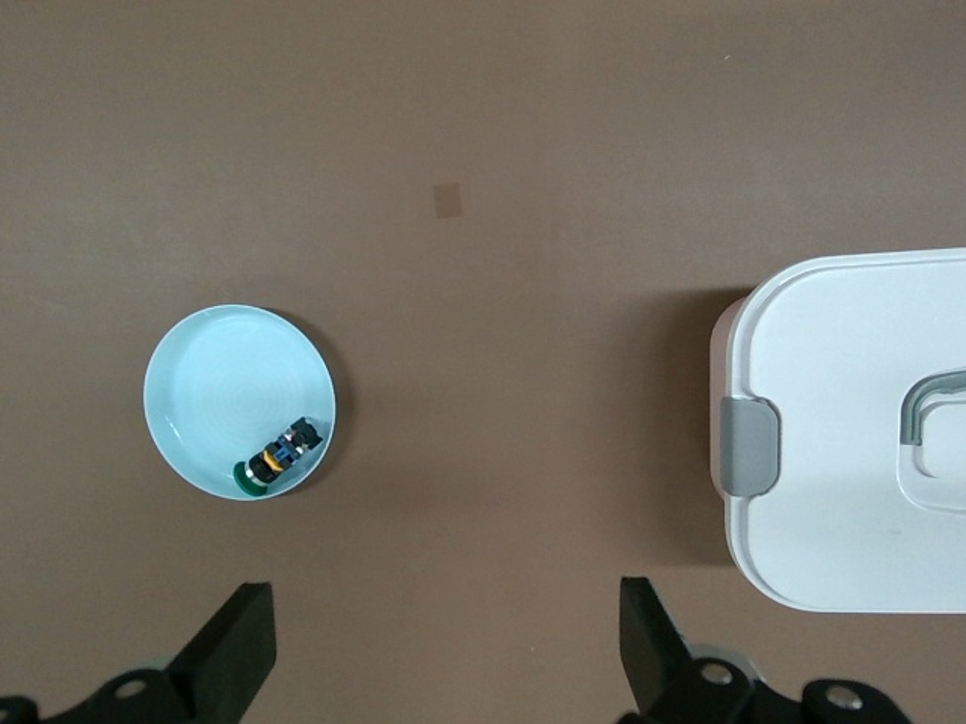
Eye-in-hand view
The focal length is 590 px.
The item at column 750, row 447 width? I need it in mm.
36
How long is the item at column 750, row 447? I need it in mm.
66
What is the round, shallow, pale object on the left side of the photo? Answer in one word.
Plate
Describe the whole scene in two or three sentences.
A light blue plate with a small toy figure on it sits on the left of a plain brown surface. On the right is a container with a white lid, a grey latch and a grey handle, partly cut off by the edge of the photo. Two black gripper fingers reach in from the bottom.
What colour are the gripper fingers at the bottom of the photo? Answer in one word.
Black
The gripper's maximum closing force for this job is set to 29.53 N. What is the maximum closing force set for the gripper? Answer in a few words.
29.53 N
